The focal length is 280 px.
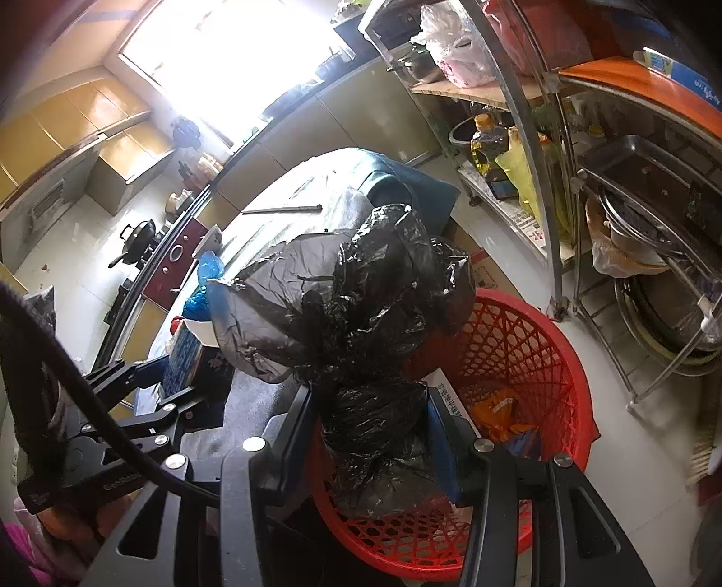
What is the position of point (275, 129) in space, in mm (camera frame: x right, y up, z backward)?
(-509, 1066, -1240)

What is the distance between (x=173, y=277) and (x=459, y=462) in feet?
4.169

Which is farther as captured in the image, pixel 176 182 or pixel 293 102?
pixel 176 182

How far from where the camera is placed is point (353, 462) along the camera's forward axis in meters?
0.100

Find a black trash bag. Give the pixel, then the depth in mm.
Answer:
[352, 297], 99 mm

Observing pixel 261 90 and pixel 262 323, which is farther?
pixel 261 90

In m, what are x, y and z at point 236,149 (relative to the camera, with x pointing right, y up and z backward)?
(-1.012, 1.328, -1.718)

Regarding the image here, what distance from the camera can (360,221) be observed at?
0.260 metres

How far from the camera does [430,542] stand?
0.167m

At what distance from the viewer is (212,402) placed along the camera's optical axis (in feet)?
0.506

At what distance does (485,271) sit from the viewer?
15.12 inches

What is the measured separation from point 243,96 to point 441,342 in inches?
90.49

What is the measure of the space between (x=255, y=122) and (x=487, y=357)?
2295mm

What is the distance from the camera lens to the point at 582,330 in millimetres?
568

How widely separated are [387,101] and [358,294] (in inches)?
61.91

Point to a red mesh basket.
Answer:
(533, 361)

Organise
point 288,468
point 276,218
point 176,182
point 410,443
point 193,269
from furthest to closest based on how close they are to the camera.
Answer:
point 176,182 → point 193,269 → point 276,218 → point 410,443 → point 288,468

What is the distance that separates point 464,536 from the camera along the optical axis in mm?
166

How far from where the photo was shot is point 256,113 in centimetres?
158.1
